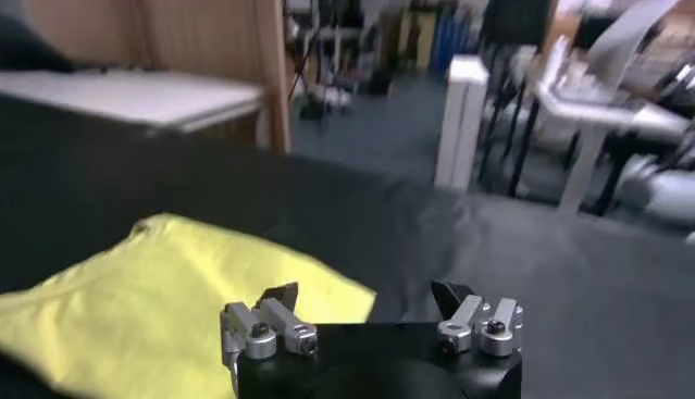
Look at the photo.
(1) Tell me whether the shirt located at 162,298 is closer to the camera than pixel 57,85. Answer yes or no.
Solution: yes
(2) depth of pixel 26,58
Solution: Estimated at 132.7 cm.
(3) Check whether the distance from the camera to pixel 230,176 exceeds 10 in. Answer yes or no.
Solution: yes
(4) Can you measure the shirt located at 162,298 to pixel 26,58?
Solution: 154.3 cm or so.
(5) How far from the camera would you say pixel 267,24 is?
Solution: I'd estimate 135.9 cm.
